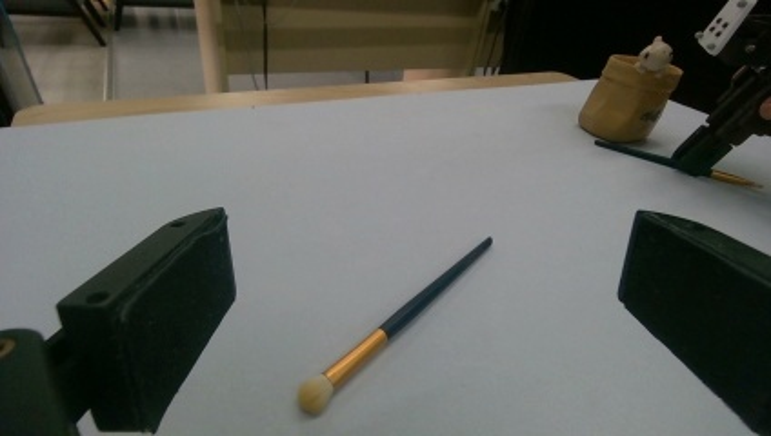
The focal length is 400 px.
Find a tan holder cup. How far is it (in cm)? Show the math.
Position in the image: (628, 99)
Endpoints: (599, 81), (659, 114)
Size in pixels = √((659 − 599)² + (114 − 81)²) = 68 px
Actual size ≈ 7.2 cm
Depth = focal length × actual size / size in pixels = 400 × 7.2 / 68 = 42.4 cm
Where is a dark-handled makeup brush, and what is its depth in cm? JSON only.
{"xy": [317, 389], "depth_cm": 15.6}
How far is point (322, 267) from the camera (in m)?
0.222
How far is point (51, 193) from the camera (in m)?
0.243
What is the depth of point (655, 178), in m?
0.369
